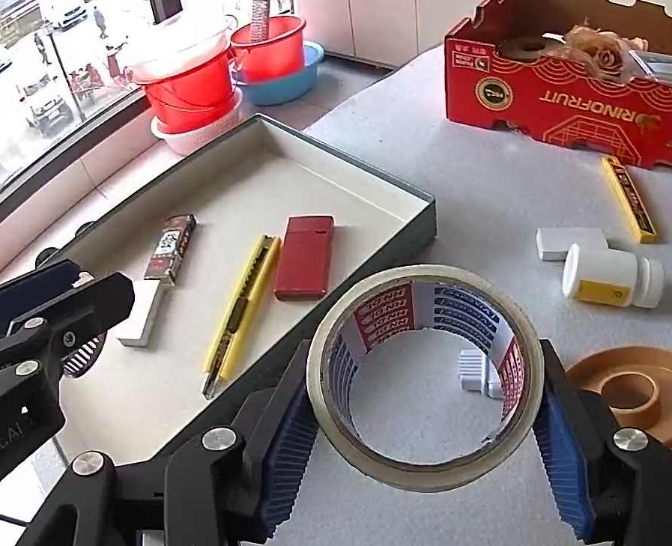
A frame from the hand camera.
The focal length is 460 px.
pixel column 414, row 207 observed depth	31.9 centimeters
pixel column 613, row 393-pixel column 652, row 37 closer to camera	pixel column 613, row 393
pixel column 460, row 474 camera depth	8.5 centimeters
